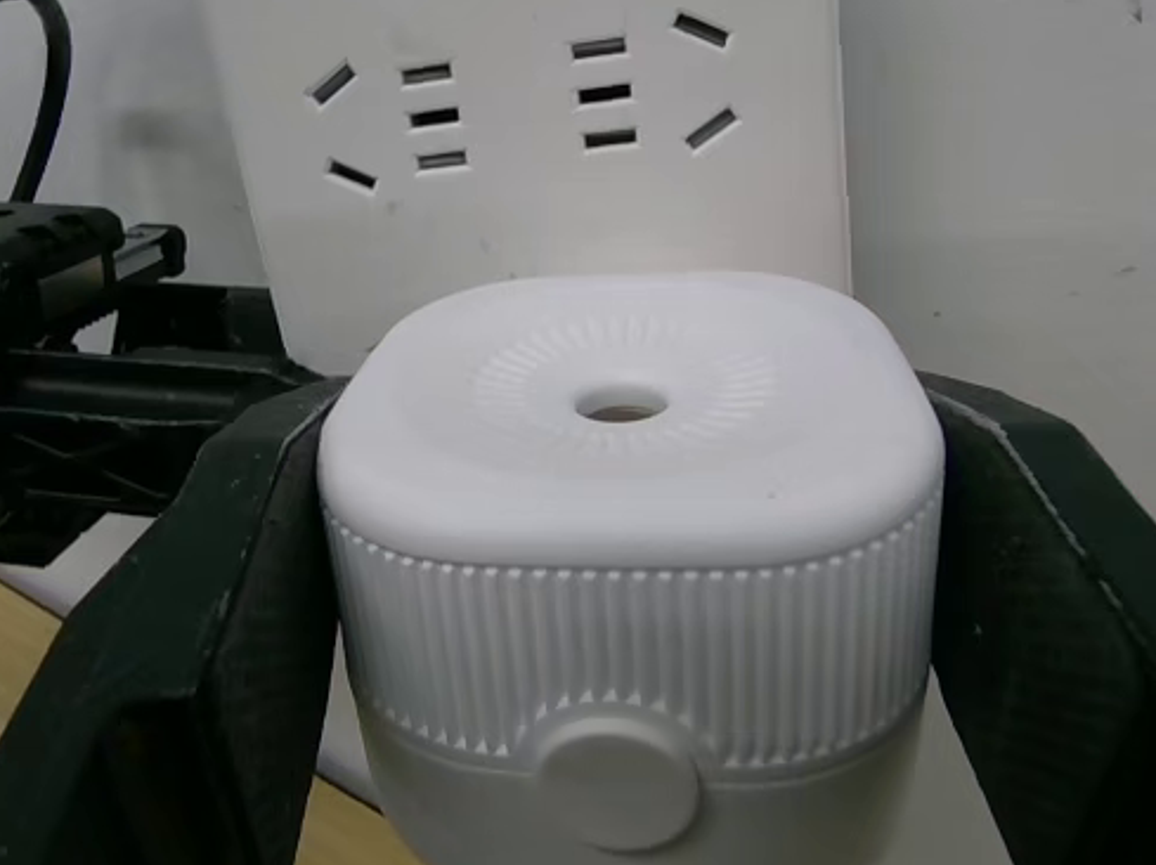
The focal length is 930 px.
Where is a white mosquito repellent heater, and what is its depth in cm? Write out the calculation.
Pixel: (634, 476)
Edge pixels: (336, 575), (934, 575)
Apparent size = 934 - 336 = 598 px
Actual size: about 4.9 cm
Distance = focal length * actual size / apparent size = 930 * 4.9 / 598 = 7.6 cm
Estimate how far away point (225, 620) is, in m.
0.060
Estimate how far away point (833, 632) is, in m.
0.068
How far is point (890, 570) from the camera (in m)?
0.069
